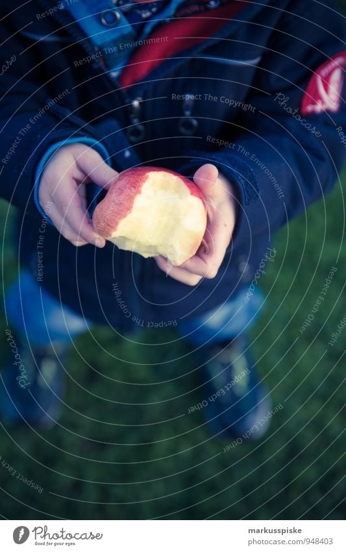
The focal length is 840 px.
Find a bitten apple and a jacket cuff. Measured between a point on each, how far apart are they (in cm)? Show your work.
Bitten apple: pixel (152, 214), depth ≈ 58.6 cm
Jacket cuff: pixel (49, 155), depth ≈ 62.9 cm
Offset across the image ≈ 9.1 cm
Depth offset = 62.9 − 58.6 = 4.3 cm
Straight-line distance = √(offset across the image² + depth offset²) = √(9.1² + 4.3²) = 10.1 cm
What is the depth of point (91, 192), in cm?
64.8
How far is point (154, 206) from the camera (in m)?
0.586
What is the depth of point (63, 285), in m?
0.767
